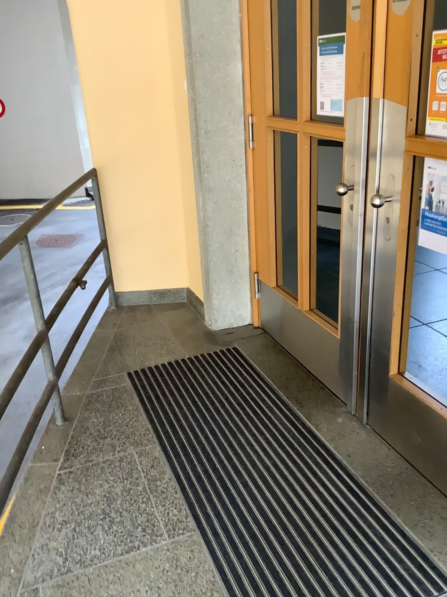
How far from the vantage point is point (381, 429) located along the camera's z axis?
2317 mm

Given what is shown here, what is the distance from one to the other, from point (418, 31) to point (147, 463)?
1826 millimetres

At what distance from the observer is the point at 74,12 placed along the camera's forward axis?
3190 millimetres

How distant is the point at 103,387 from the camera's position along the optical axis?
290cm

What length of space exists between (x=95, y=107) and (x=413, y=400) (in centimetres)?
249

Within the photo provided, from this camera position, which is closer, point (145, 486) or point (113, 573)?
point (113, 573)

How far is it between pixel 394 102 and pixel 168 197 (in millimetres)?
1968

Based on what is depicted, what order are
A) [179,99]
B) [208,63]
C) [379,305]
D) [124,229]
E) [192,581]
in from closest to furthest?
[192,581] < [379,305] < [208,63] < [179,99] < [124,229]

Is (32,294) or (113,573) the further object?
(32,294)

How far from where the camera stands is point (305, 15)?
2312 mm

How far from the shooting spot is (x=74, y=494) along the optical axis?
2.13 m

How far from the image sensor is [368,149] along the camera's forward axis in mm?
2023

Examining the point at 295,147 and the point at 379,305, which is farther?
the point at 295,147

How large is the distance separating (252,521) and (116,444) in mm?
741

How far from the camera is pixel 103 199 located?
3586 mm

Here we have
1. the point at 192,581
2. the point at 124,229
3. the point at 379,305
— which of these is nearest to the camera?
the point at 192,581

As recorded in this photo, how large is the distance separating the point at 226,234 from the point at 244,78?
814 mm

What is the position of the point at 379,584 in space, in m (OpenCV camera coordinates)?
(0.47, 0.86, 1.70)

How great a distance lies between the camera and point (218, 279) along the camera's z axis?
3.26m

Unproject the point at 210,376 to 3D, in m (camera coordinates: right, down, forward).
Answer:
(-0.07, 0.41, 2.92)

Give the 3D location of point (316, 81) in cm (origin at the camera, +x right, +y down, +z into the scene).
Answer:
(40, -94, 245)

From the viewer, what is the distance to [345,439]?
2.36 m

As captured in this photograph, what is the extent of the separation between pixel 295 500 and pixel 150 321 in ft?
5.96
